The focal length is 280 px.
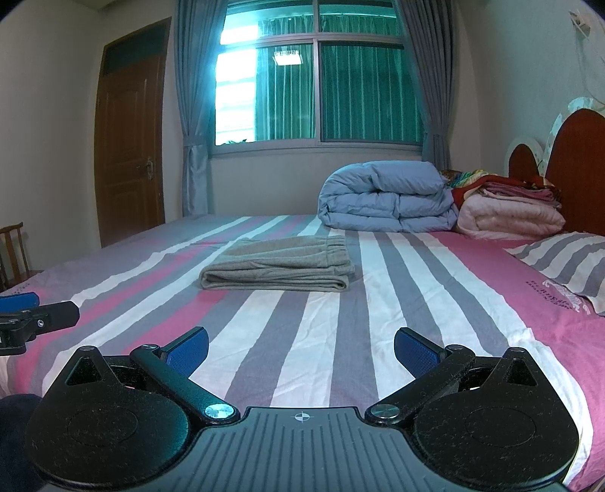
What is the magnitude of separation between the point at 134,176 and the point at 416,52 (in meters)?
2.35

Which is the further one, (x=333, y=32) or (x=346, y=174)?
(x=333, y=32)

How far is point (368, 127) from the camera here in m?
1.82

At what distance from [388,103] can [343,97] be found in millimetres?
329

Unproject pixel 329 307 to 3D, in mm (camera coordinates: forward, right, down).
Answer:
(442, 39, 72)

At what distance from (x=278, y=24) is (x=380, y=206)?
1.82m

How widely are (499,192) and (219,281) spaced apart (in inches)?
39.63

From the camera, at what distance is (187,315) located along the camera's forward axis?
16.33 inches

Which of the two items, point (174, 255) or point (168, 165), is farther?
point (168, 165)

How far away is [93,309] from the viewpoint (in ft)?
1.40

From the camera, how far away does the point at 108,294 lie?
0.49 metres

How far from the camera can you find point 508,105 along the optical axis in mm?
1189

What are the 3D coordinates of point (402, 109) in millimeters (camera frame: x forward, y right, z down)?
(1754, 712, -1096)

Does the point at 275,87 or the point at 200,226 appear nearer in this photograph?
the point at 200,226

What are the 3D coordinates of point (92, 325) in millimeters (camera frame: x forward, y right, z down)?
(365, -352, 106)

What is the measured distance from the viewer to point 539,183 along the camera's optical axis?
34.72 inches

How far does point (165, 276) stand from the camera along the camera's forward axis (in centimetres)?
60.3

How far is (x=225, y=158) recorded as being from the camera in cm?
190.7

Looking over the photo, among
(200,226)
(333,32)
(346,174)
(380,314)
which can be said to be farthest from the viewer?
(333,32)

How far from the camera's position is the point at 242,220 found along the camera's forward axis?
1359mm

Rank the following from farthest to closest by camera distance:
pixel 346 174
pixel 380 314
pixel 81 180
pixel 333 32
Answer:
pixel 81 180 → pixel 333 32 → pixel 346 174 → pixel 380 314

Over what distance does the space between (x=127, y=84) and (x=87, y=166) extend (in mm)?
817

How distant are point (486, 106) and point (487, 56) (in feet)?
1.25
